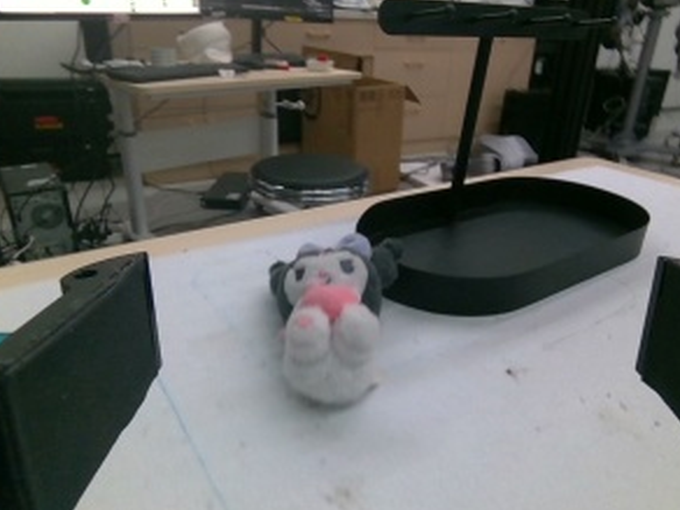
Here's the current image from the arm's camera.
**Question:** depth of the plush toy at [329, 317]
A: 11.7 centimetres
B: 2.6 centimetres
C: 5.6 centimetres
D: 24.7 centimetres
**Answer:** D

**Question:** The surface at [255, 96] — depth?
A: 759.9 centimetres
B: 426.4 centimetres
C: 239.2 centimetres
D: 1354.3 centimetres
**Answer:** C

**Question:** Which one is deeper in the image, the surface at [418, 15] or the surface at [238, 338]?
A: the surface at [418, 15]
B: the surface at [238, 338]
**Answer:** A

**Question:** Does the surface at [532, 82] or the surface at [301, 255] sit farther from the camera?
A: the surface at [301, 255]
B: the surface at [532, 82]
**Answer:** B

